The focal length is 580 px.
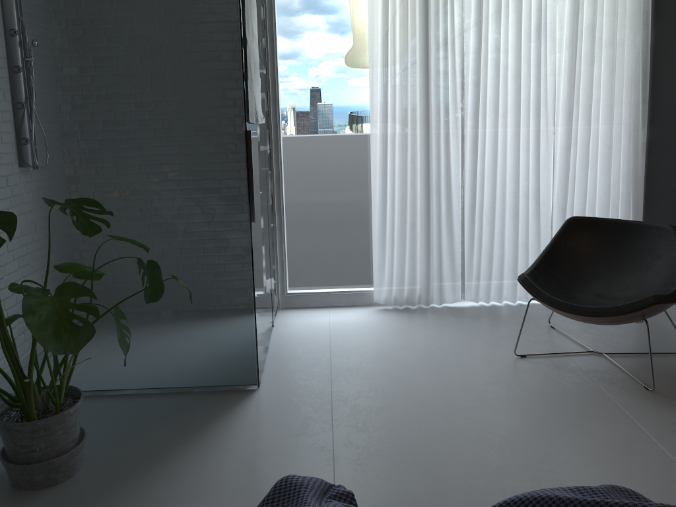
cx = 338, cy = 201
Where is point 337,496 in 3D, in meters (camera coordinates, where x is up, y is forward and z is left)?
(-0.61, 1.20, 0.00)

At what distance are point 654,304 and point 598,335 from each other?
0.82 meters

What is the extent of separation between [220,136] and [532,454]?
1879 millimetres

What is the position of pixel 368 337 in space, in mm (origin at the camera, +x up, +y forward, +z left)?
(-817, 3513, -185)

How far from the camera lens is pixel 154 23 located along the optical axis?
8.60ft

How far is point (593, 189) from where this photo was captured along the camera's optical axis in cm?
392

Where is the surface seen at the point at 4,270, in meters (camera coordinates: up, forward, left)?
(-0.33, 2.77, 1.58)

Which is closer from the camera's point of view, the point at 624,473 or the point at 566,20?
the point at 624,473

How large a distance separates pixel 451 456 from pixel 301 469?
1.92 feet

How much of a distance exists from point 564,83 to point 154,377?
3071 millimetres

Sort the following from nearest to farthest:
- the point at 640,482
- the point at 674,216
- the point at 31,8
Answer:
the point at 640,482
the point at 31,8
the point at 674,216

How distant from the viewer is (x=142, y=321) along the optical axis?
2822mm

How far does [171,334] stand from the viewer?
9.31 feet

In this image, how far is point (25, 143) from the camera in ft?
8.81

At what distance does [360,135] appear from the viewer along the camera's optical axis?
3966mm

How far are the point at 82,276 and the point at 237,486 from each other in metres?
1.05

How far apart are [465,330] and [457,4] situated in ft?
6.75

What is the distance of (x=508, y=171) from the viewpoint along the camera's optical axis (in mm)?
3939

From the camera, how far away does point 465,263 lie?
13.1ft

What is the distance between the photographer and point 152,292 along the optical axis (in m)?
2.48

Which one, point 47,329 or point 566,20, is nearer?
point 47,329

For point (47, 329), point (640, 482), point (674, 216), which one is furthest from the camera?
point (674, 216)

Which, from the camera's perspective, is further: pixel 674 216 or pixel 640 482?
pixel 674 216
